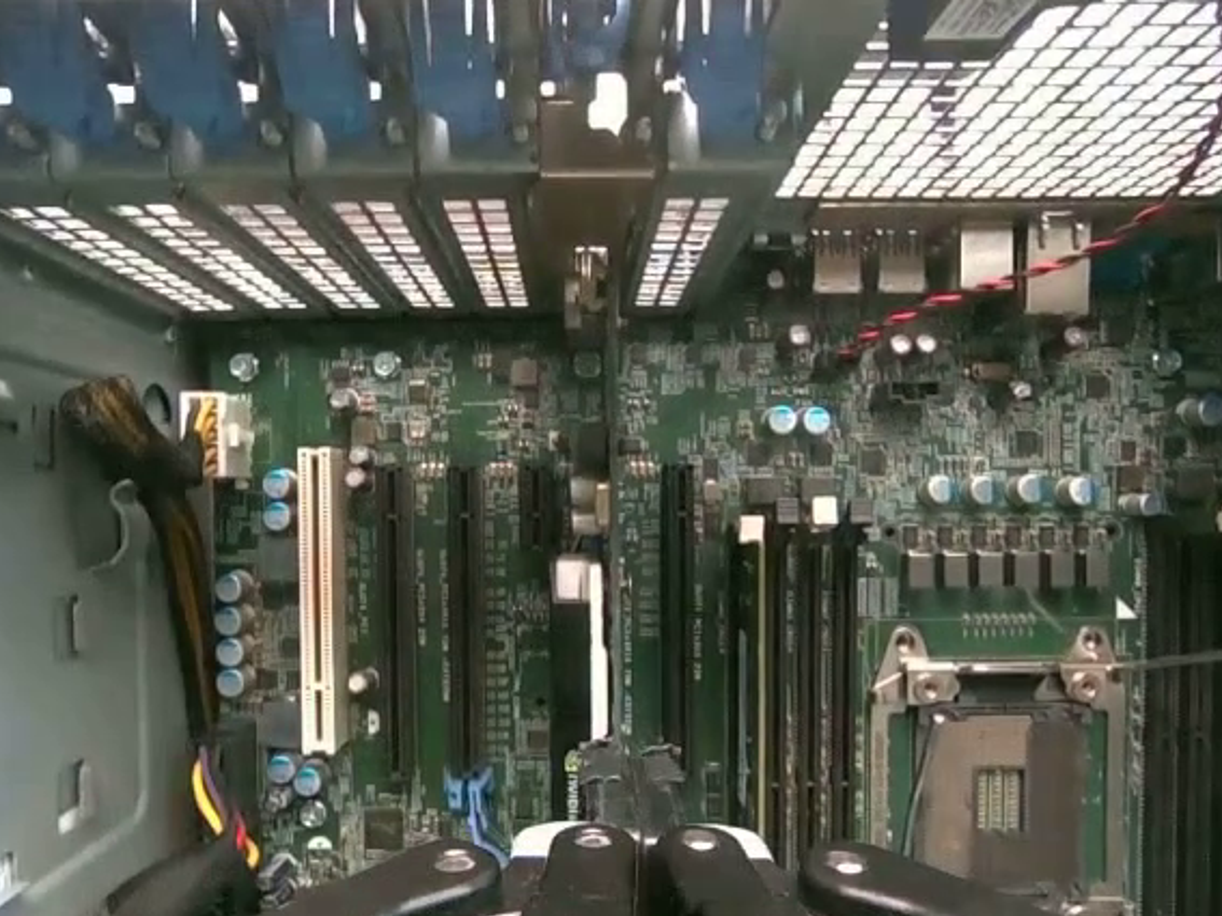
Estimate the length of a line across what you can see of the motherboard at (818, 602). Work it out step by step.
Actual size: about 27.3 cm
Opposite edges: (217, 588), (1145, 610)
Apparent size = sqrt((1145 - 217)^2 + (610 - 588)^2) = 928 px
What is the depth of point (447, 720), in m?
0.25
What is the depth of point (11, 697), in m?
0.17
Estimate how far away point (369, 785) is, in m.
0.25
